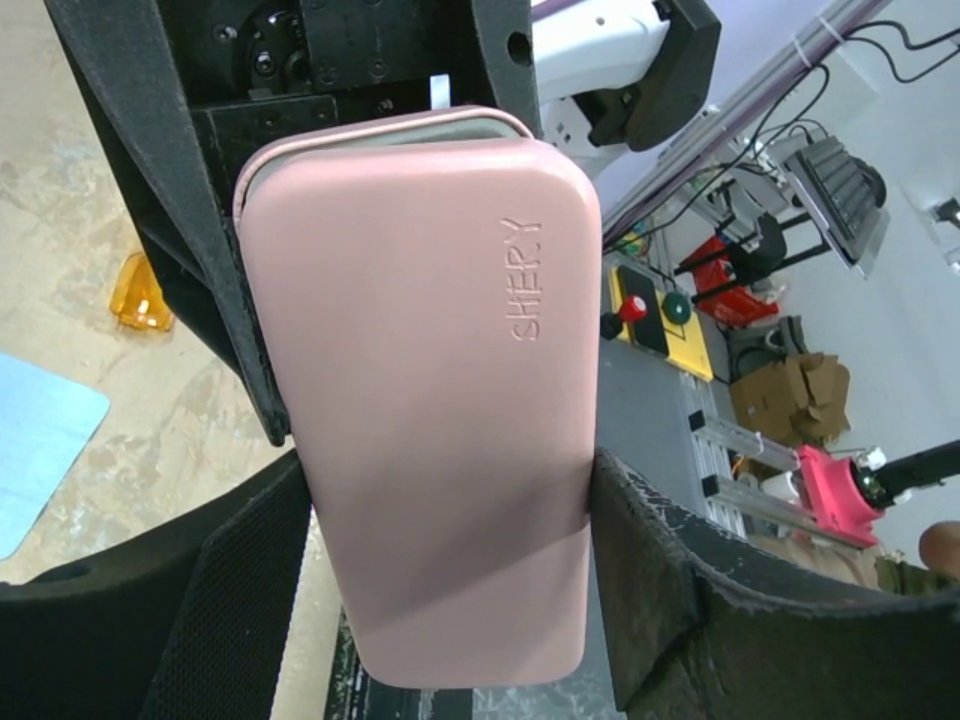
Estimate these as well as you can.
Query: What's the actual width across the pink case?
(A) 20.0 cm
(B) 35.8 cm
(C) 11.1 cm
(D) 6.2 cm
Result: (D)
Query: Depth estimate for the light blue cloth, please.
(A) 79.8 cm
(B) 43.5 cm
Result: (B)
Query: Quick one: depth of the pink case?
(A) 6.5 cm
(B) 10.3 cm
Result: (B)
